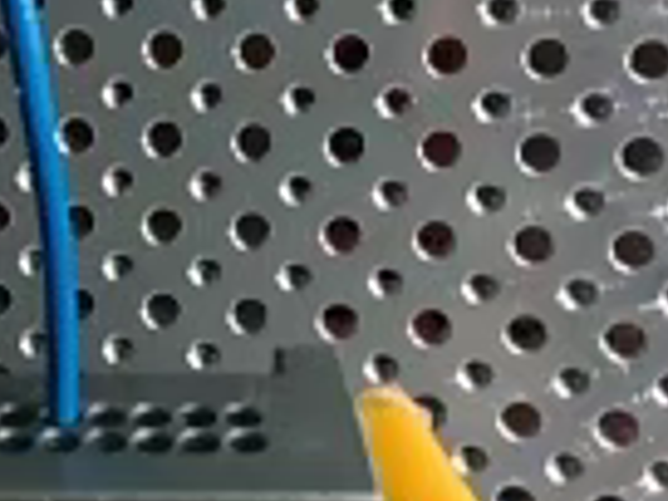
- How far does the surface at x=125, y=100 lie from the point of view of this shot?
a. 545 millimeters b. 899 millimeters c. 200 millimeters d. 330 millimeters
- d
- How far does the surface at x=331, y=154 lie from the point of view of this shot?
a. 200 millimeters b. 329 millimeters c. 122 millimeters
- b
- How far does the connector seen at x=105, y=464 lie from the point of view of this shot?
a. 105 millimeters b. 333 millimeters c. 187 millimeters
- a
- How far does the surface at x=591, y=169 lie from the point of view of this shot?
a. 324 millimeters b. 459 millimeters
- a
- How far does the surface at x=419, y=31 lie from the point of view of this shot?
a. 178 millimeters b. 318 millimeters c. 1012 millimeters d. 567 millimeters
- b
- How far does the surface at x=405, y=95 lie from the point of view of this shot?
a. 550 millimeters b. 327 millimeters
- b
